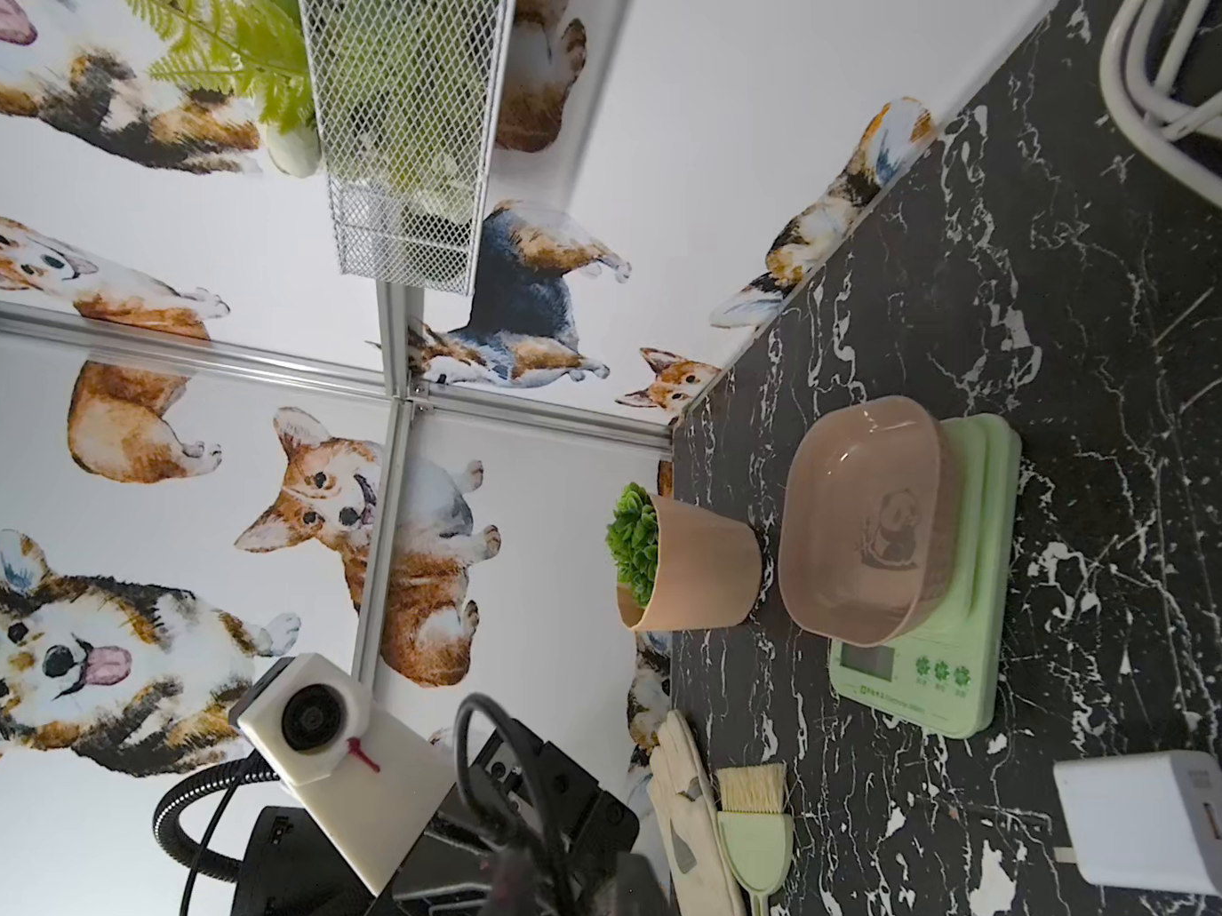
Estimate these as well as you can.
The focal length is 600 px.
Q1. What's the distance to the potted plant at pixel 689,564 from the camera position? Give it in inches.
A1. 23 in

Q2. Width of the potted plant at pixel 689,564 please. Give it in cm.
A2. 16 cm

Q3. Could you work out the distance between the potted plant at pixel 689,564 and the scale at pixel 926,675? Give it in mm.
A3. 239 mm

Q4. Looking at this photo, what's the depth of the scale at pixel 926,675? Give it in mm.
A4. 377 mm

